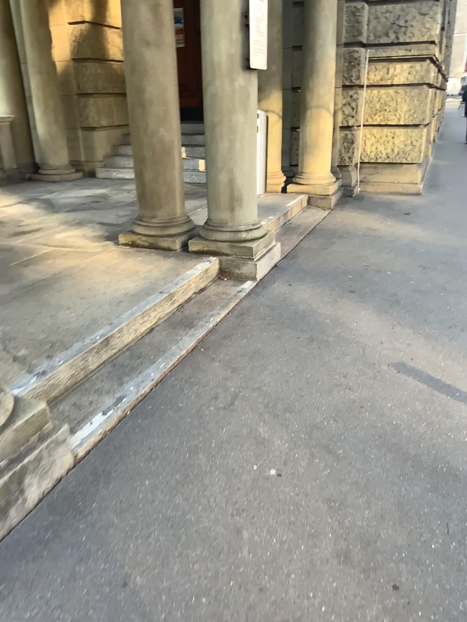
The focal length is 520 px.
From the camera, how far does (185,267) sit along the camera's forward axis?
12.9ft

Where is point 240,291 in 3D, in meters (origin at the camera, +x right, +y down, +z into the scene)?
(0.06, -0.09, 3.86)

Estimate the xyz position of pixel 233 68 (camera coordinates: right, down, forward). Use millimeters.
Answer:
(7, -1726, 3789)

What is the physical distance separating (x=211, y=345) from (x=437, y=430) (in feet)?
4.39

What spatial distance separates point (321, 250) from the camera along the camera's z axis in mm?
4824

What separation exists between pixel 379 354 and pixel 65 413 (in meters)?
1.76

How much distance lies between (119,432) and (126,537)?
585 millimetres

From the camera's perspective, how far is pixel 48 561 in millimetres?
1709

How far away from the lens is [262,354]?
301 cm

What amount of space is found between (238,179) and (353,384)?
2.04 meters

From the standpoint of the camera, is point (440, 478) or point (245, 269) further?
point (245, 269)

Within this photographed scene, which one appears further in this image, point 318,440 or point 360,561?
point 318,440

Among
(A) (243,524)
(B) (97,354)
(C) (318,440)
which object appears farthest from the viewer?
(B) (97,354)

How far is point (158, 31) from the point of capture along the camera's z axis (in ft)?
13.0

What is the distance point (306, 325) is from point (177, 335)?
2.76ft

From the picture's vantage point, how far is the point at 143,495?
1.98 m

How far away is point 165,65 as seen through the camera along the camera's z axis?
4012 millimetres

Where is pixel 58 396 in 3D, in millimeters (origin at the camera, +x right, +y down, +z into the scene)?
(-733, 387, 2184)

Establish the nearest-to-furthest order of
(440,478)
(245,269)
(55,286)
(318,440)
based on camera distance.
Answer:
(440,478) < (318,440) < (55,286) < (245,269)

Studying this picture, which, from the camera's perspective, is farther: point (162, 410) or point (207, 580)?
point (162, 410)

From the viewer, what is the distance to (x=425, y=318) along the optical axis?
3461 mm

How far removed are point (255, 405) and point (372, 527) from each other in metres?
0.85

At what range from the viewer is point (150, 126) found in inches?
164
